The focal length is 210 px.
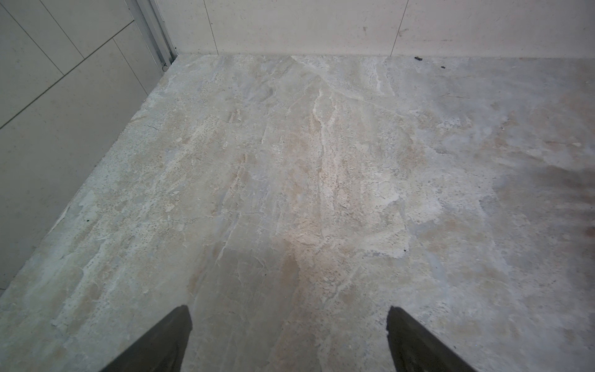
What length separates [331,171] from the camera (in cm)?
20.7

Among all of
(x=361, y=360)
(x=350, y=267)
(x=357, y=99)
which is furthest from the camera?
(x=357, y=99)

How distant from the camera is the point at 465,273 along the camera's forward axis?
0.504 ft

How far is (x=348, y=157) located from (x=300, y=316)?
144mm

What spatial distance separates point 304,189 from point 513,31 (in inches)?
15.71

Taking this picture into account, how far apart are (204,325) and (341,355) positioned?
0.303 ft

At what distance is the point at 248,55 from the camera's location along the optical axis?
344 mm

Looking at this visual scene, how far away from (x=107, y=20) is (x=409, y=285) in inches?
17.94

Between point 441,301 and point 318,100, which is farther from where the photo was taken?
point 318,100

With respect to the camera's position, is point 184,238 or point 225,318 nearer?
point 225,318

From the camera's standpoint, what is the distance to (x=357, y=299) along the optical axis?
14.7 centimetres

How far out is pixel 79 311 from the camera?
149 mm

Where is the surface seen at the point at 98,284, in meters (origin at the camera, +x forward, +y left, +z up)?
(0.158, 0.148, -0.067)

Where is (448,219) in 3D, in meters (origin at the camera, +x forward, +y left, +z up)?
(0.176, -0.132, -0.023)

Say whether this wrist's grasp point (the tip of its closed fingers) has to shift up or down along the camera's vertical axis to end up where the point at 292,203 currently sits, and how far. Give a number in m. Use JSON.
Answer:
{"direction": "up", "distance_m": 0.039}

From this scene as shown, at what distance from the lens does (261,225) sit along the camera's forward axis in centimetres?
17.9

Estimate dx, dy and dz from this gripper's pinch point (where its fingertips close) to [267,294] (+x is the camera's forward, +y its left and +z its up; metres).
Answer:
(0.057, 0.017, -0.020)

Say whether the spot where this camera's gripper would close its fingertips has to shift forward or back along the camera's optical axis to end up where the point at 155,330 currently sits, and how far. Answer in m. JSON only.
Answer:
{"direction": "back", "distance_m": 0.021}

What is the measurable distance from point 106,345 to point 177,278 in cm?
5.3

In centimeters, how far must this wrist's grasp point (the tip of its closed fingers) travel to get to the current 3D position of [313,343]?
6.0

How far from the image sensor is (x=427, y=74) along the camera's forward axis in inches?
11.56

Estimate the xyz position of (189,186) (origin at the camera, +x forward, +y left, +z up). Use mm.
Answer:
(205, 101, 4)

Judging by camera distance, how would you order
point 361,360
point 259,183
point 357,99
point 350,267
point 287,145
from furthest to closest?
point 357,99
point 287,145
point 259,183
point 350,267
point 361,360

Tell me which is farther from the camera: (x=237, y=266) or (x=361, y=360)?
(x=237, y=266)

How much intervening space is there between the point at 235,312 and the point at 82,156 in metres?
0.27

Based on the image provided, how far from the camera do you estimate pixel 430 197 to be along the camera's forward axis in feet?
0.62

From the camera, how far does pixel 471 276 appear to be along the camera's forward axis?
0.499 feet
